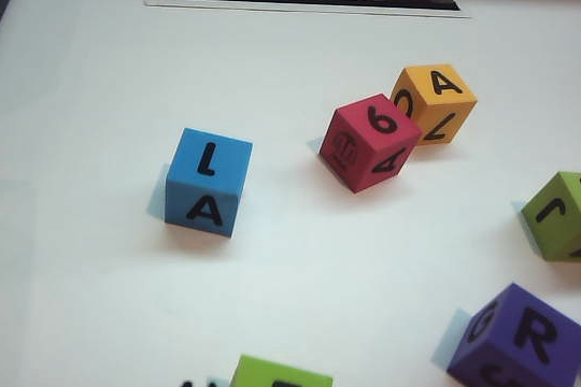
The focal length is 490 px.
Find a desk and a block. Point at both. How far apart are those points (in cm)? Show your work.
Desk: at (86, 302), depth ≈ 31.3 cm
Block: at (208, 183), depth ≈ 32.1 cm
Gap in the image plane ≈ 10.9 cm
Depth gap = 32.1 - 31.3 = 0.8 cm
Total distance = √(gap in the image plane² + depth gap²) = √(10.9² + 0.8²) = 10.9 cm
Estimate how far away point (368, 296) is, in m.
0.346
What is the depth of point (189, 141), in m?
0.343
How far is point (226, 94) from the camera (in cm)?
45.7
